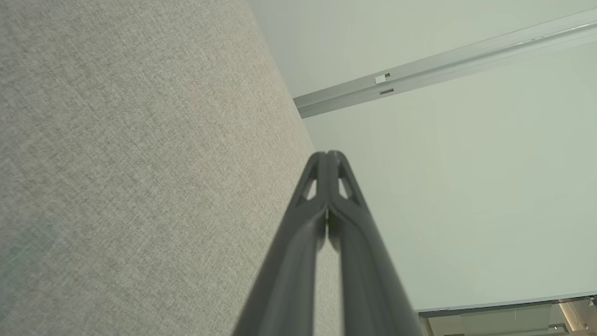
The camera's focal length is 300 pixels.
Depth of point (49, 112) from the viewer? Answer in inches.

5.4in

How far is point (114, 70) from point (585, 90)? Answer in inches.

35.1in

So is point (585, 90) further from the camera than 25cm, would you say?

yes

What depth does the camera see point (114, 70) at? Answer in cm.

16.9cm

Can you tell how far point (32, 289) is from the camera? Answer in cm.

12.5cm

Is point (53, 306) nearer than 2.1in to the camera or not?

no

